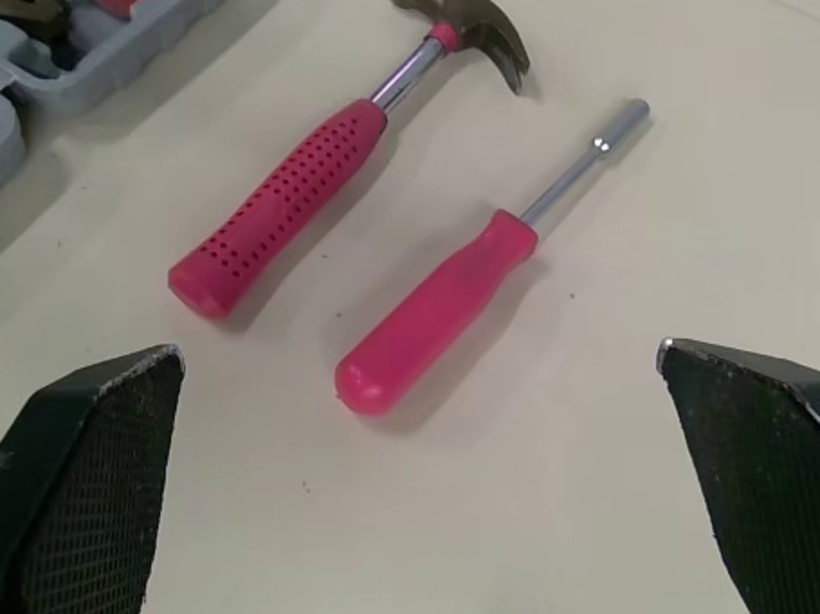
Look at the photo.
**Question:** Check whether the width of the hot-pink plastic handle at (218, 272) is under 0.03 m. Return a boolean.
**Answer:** true

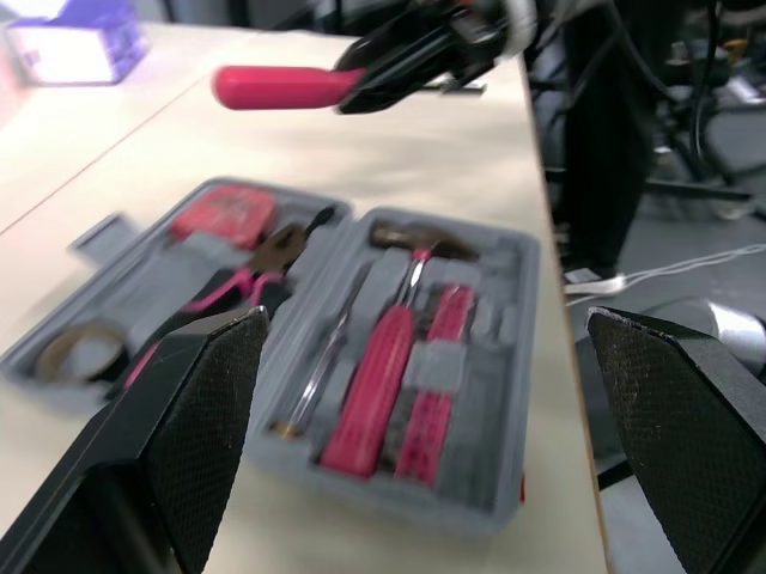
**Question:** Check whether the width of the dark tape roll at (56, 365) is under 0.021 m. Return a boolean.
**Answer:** false

